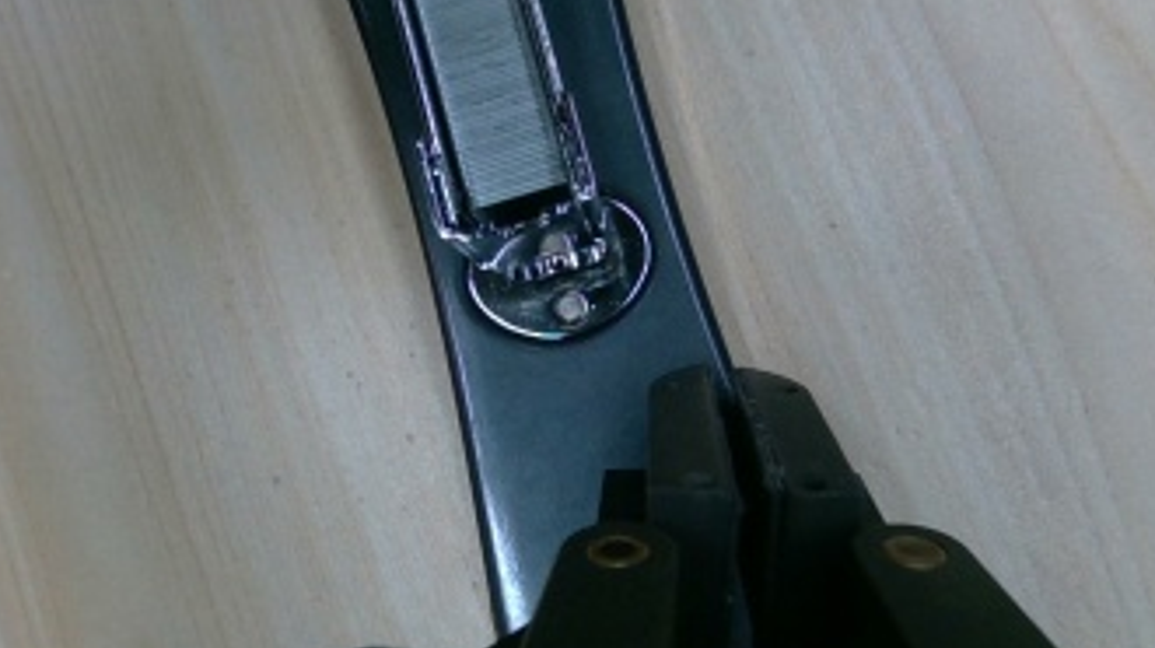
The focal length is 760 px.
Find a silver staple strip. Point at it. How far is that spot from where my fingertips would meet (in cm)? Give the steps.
Where the fingertips would meet: at (717, 429), depth ≈ 11.2 cm
Silver staple strip: at (491, 85), depth ≈ 11.8 cm
Ahead = object depth − fingertip depth = 11.8 − 11.2 = 0.6 cm
Right of the fingertips ≈ -3.4 cm
Down from the fingertips ≈ -5.3 cm
Straight-line distance = √(ahead² + right² + down²) = √(0.6² + (-3.4)² + (-5.3)²) = 6.3 cm
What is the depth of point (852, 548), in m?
0.074
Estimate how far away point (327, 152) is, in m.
0.134
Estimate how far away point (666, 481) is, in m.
0.079
